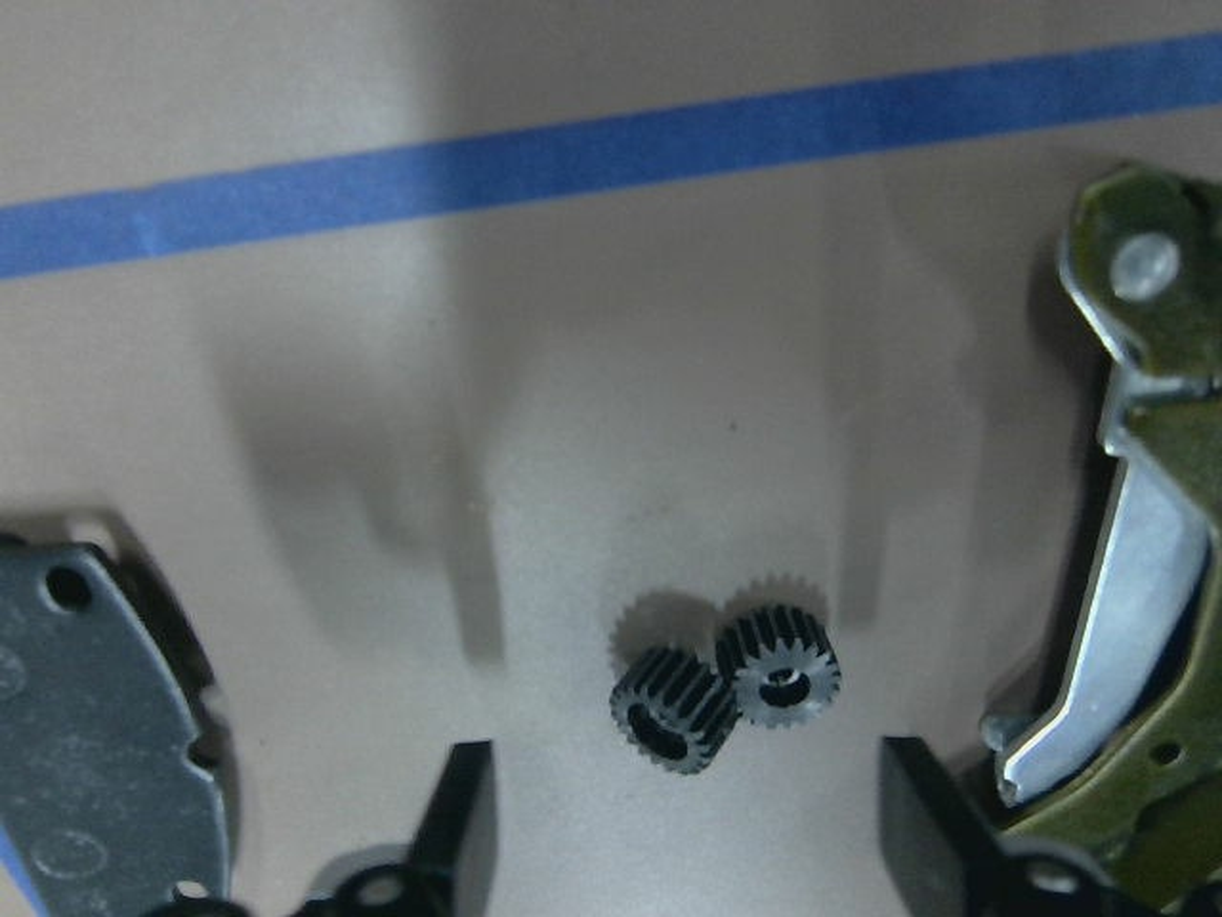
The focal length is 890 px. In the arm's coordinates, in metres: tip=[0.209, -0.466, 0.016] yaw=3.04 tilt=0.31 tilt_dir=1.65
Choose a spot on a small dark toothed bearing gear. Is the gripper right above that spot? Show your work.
Small dark toothed bearing gear: pixel (673, 705)
Spot straight below the gripper: (683, 768)
Gap right in the image ≈ -0.001 m
Gap up in the image ≈ 0.014 m
Image right, in the arm's axes = (cos(yaw), sin(yaw)) = (cos(3.04), sin(3.04)) = (-0.995, 0.101)
Image up, in the arm's axes = (-sin(yaw), cos(yaw)) = (-0.101, -0.995)
Move = gap right · image right + gap up · image up = -0.001 · (-0.995, 0.101) + 0.014 · (-0.101, -0.995) = (0.000, -0.014) m
New position = tip + move = (0.209, -0.466) + (0.000, -0.014) = (0.209, -0.480) m
Distance to move = √(0.000² + (-0.014)²) = 0.014 m
Lined up (within 0.02 m)? 0.014 < 0.02, so yes
